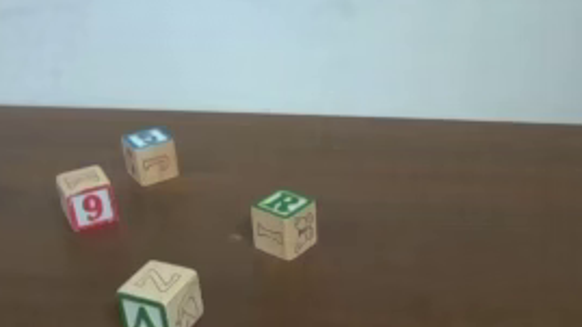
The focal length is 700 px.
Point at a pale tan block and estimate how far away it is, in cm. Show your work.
Location: (161, 293)
Edge pixels: (117, 291), (201, 312)
Apparent size = √((201 − 117)² + (312 − 291)²) = 87 px
Real size ≈ 4.5 cm
Depth = focal length × real size / apparent size = 700 × 4.5 / 87 = 36.2 cm
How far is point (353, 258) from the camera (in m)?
0.439
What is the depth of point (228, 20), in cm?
60.0
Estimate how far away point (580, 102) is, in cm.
60.6
